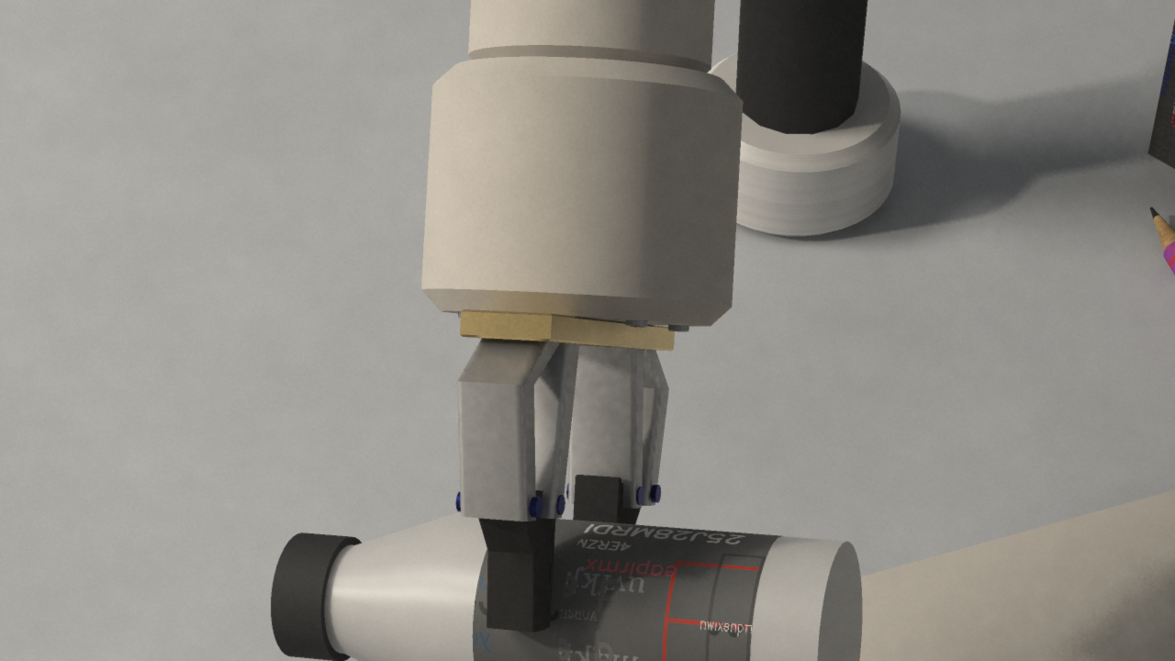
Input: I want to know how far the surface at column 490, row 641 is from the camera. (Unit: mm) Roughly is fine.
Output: The surface at column 490, row 641 sits 559 millimetres from the camera.
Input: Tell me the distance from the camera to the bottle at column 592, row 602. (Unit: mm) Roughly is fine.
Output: The bottle at column 592, row 602 has a depth from the camera of 552 millimetres.
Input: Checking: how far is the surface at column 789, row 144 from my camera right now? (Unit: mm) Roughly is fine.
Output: Looking through the camera, the surface at column 789, row 144 is about 805 millimetres away.
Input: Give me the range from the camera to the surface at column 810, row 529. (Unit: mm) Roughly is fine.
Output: Seen from the camera, the surface at column 810, row 529 lies at a depth of 729 millimetres.
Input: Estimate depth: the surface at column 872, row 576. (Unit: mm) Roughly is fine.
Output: The camera depth at the surface at column 872, row 576 is 715 millimetres.
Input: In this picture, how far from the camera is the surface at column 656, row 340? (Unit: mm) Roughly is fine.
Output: The surface at column 656, row 340 sits 606 millimetres from the camera.
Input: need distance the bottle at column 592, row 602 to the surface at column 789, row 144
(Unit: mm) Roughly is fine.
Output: Measured point to point, the bottle at column 592, row 602 and the surface at column 789, row 144 are 288 millimetres apart.
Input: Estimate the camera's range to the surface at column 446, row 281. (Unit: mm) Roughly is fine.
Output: The camera is separated from the surface at column 446, row 281 by 558 millimetres.
